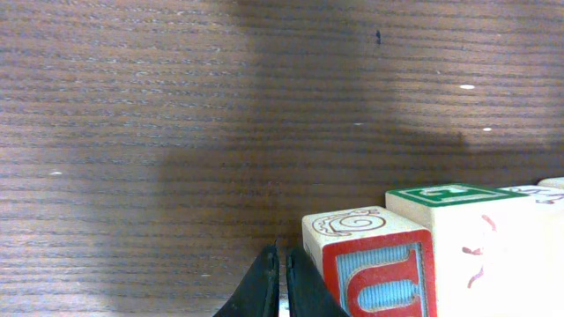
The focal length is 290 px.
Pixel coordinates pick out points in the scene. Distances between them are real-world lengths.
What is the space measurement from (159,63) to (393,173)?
0.291 feet

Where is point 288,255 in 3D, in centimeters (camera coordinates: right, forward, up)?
(0.1, 9.8, -3.3)

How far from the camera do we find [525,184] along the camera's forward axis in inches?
4.29

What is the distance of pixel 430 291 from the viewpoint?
7.4 cm

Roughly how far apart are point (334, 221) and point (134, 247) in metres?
0.066

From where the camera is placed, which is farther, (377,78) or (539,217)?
(377,78)

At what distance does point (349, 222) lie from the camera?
8.7 centimetres

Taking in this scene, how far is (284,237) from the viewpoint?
100mm

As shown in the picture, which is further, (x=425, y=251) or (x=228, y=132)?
(x=228, y=132)

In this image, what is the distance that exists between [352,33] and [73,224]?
11.4 cm

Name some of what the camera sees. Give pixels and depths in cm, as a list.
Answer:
- green-topped cream block (445, 197): 8.4 cm

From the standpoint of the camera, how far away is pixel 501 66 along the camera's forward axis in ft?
0.350

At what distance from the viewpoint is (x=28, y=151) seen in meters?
0.090

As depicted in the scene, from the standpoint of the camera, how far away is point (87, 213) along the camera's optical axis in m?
0.093

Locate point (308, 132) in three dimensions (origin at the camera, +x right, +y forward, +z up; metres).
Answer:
(0.009, 0.099, 0.009)

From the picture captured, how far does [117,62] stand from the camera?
0.092 m

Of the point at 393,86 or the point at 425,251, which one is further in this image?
the point at 393,86

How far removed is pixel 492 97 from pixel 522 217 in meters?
0.052
